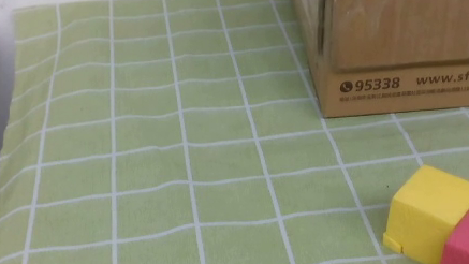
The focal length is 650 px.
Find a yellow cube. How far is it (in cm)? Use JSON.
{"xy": [433, 202], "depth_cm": 32.8}
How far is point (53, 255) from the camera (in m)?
0.36
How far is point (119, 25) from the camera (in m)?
0.57
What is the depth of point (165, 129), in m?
0.45
